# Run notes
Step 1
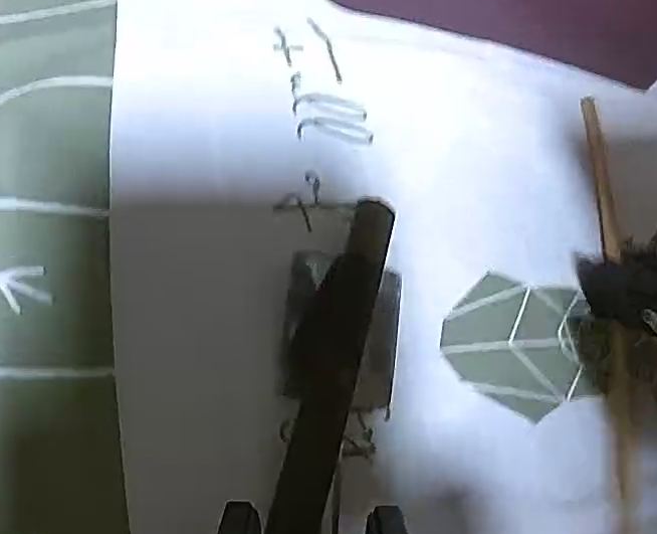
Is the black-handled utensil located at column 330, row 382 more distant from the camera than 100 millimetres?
Yes
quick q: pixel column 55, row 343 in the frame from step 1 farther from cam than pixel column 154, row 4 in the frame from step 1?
No
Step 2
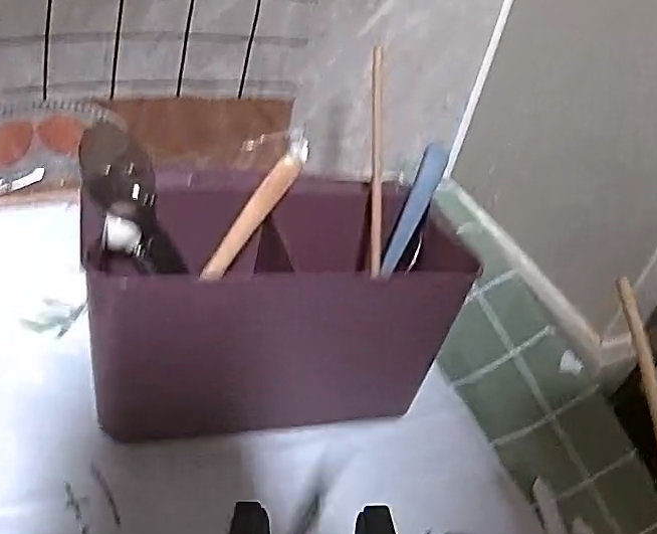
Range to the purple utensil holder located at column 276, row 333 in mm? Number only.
275
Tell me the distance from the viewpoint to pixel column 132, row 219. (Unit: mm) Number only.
285
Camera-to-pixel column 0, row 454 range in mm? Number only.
261
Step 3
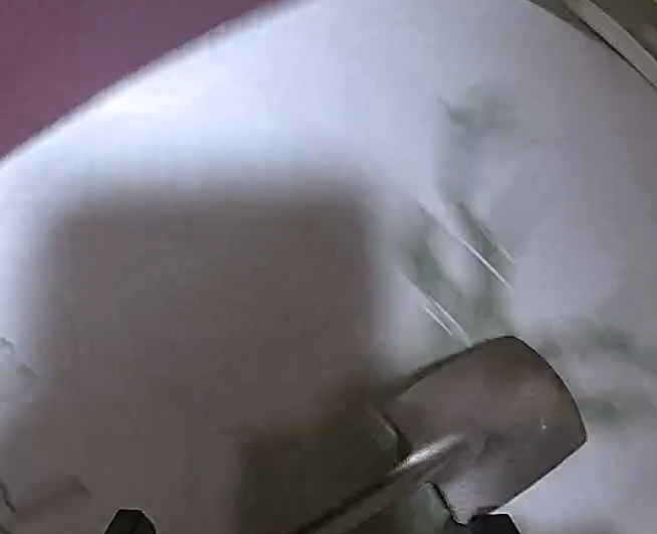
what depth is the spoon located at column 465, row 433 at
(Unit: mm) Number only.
128
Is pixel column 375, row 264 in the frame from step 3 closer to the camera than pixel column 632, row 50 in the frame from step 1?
Yes
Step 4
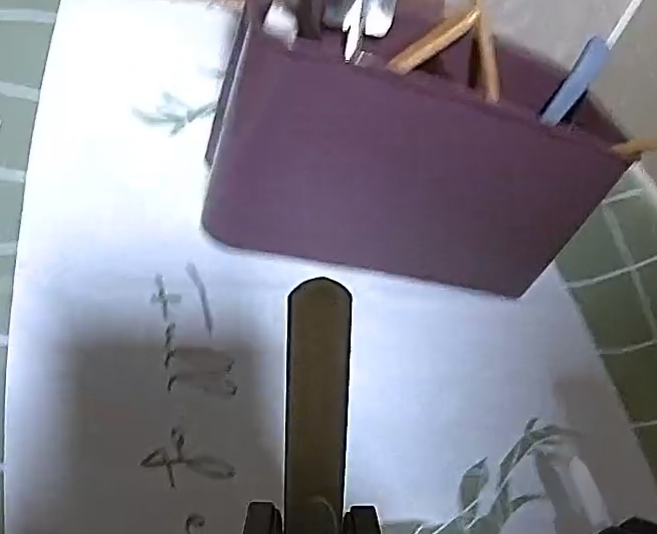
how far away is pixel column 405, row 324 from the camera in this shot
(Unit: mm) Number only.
285
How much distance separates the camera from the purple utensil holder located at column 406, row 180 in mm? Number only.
258
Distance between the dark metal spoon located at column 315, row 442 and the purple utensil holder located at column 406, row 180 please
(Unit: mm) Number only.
174
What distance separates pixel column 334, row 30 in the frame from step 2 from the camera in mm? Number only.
377
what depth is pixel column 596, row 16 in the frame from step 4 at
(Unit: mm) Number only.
403
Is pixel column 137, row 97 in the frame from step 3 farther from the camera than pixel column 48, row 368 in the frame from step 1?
Yes
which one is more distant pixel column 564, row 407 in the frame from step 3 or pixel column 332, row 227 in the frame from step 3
pixel column 332, row 227 in the frame from step 3
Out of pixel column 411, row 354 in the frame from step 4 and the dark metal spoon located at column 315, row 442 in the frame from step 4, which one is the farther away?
pixel column 411, row 354 in the frame from step 4
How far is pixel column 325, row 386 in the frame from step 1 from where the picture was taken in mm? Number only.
159
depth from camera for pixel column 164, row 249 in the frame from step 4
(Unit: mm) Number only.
262
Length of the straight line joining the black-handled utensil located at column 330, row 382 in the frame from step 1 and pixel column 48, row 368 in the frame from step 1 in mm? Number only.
72
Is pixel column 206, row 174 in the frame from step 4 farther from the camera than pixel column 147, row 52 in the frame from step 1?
Yes
